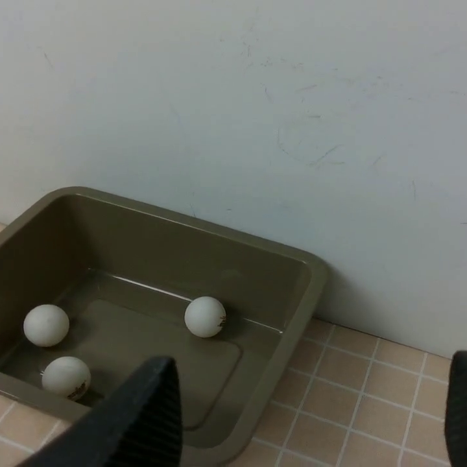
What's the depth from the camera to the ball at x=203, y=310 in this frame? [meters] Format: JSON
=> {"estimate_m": 0.567}
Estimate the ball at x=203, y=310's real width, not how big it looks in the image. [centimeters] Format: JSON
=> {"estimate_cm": 3.8}
